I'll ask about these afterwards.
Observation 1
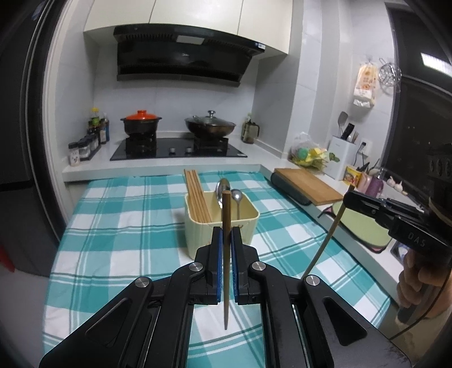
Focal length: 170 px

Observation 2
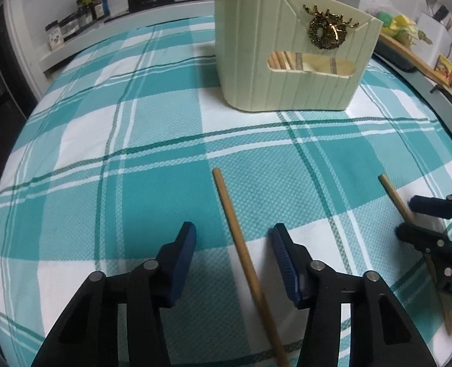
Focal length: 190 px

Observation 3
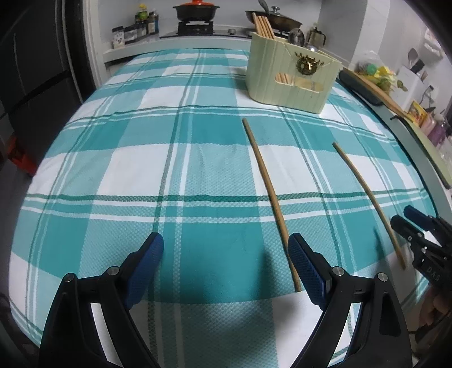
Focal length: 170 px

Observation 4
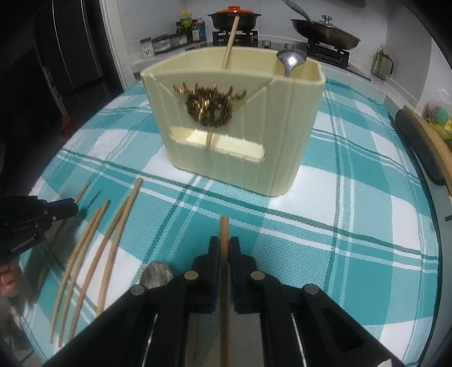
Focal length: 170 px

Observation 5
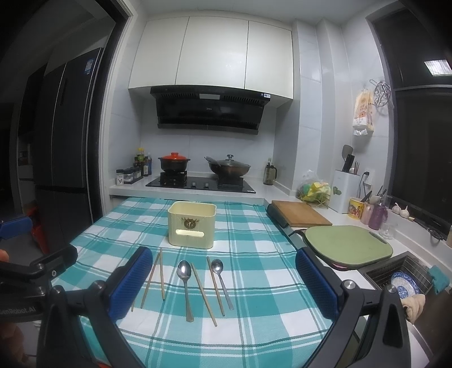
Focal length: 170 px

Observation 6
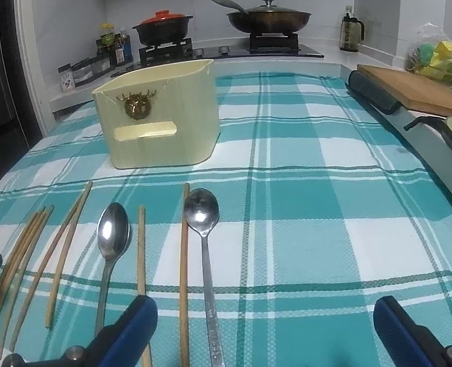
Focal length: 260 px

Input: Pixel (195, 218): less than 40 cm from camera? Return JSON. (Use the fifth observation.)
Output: {"result": false}
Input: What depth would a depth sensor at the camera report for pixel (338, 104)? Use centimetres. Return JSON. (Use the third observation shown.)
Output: {"result_cm": 35.0}
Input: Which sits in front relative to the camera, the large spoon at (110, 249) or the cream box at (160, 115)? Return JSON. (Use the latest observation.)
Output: {"result": "large spoon"}
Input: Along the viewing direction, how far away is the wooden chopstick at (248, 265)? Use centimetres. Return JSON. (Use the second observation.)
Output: {"result_cm": 11.0}
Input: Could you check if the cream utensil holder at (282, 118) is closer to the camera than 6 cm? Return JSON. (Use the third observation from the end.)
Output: {"result": false}
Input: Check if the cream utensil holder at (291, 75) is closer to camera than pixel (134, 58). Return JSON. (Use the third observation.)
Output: {"result": true}
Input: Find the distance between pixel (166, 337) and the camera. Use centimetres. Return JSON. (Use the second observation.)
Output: {"result_cm": 8.6}
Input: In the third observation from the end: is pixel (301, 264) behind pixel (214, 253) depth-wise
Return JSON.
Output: {"result": true}
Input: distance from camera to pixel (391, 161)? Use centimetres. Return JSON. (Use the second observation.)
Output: {"result_cm": 15.2}
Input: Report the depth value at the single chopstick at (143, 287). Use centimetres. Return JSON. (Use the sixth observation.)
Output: {"result_cm": 20.1}
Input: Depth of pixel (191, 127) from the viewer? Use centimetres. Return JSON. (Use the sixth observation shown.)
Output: {"result_cm": 32.8}
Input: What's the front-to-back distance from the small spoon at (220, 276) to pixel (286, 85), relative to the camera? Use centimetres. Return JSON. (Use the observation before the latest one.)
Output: {"result_cm": 60.1}
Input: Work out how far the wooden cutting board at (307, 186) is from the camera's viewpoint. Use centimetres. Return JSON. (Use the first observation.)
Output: {"result_cm": 69.3}
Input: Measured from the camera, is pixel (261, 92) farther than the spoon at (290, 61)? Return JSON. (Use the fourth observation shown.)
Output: {"result": false}
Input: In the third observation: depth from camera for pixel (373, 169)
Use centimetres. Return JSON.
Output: {"result_cm": 22.2}
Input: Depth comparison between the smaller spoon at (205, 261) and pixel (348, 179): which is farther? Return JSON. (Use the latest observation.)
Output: {"result": "pixel (348, 179)"}
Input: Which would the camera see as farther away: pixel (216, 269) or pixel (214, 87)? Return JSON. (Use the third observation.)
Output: {"result": "pixel (214, 87)"}
